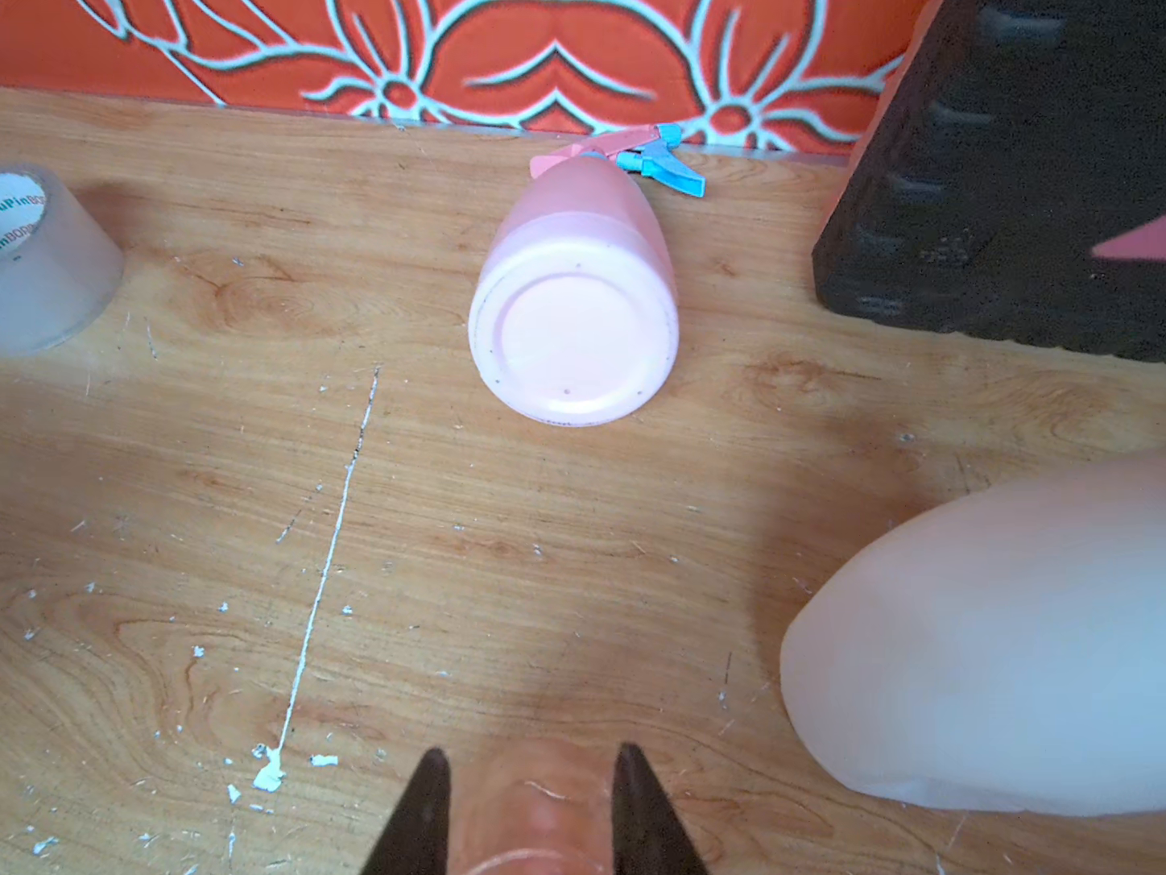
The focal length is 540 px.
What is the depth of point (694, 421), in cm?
25.6
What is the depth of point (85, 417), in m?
0.284
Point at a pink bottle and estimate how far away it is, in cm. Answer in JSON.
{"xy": [575, 321], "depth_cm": 20.4}
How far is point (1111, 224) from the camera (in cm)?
19.0
